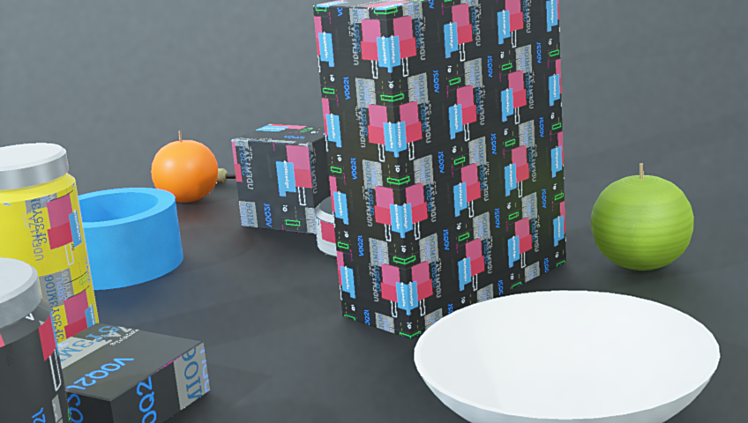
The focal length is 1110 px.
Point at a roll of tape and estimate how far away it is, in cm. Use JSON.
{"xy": [130, 238], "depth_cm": 80.7}
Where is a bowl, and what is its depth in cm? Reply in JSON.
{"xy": [566, 359], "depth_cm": 62.5}
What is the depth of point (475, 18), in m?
0.677
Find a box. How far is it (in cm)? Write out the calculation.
Position in the image: (281, 176)
Endpoints: (277, 124), (287, 230)
Apparent span = √((287 − 277)² + (230 − 124)²) = 106 px
True span ≈ 9.2 cm
Distance = focal length × true span ÷ apparent span = 1110 × 9.2 ÷ 106 = 96.3 cm
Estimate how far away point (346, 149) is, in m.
0.679
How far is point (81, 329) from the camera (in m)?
0.665
